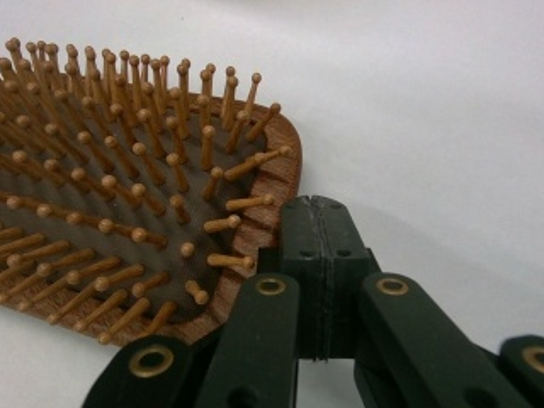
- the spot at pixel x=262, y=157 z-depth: 9.6 cm
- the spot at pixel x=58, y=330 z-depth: 11.1 cm
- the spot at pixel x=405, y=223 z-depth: 11.4 cm
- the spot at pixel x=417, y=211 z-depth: 11.5 cm
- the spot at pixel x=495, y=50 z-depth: 14.3 cm
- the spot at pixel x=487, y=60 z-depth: 14.1 cm
